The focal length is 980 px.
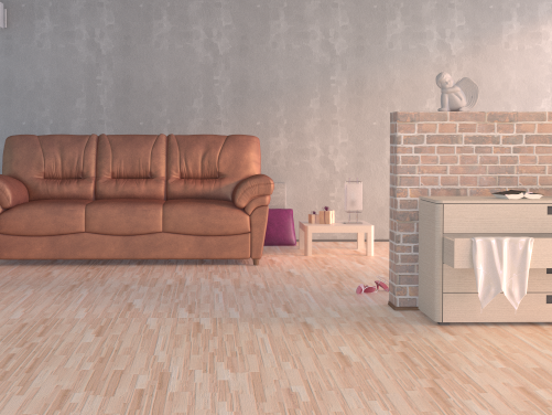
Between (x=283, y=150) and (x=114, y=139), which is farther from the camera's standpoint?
(x=283, y=150)

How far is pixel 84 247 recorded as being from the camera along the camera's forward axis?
702 cm

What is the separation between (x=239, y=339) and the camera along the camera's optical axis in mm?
4453

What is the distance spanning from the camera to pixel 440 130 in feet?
17.1

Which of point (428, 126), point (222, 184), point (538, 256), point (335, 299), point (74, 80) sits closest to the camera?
point (538, 256)

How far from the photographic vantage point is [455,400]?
11.3 feet

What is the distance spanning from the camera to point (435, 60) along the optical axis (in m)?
8.86

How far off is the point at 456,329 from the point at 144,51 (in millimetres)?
4854

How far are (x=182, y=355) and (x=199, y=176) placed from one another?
12.4 ft

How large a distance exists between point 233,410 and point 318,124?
18.9 feet

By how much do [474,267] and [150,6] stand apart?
5.01 meters

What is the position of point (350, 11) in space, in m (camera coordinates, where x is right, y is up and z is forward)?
(0.67, 1.76, 8.78)

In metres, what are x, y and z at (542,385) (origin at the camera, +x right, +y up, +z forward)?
(0.98, -0.65, 3.66)

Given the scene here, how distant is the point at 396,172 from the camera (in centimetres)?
523

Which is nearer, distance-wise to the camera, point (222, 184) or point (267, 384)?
point (267, 384)

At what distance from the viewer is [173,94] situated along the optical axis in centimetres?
872

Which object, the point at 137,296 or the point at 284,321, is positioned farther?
the point at 137,296

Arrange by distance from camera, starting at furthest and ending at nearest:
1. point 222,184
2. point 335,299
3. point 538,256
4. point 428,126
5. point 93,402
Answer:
point 222,184, point 335,299, point 428,126, point 538,256, point 93,402

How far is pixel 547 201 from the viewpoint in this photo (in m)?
4.81

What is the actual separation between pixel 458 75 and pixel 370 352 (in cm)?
517

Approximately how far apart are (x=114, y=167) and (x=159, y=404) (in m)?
4.55

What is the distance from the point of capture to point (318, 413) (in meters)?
3.25

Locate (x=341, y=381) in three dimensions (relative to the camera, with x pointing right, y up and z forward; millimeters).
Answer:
(241, -648, 3692)
